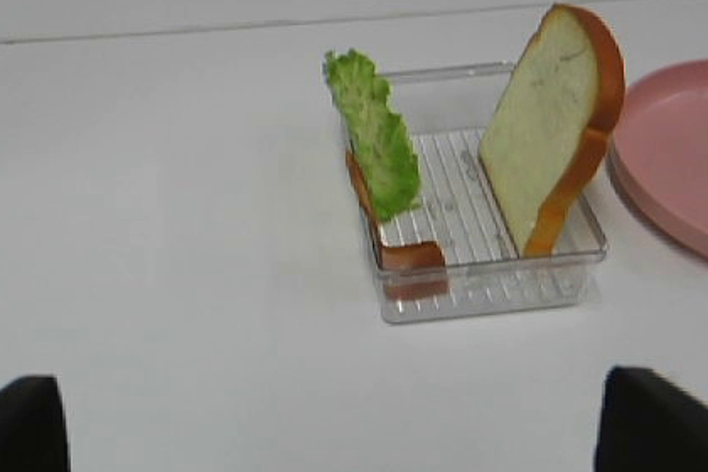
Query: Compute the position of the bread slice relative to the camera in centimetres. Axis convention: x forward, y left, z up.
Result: (48.9, -13.5, 6.0)
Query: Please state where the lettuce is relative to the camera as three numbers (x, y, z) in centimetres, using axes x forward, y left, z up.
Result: (56.8, -3.4, 5.3)
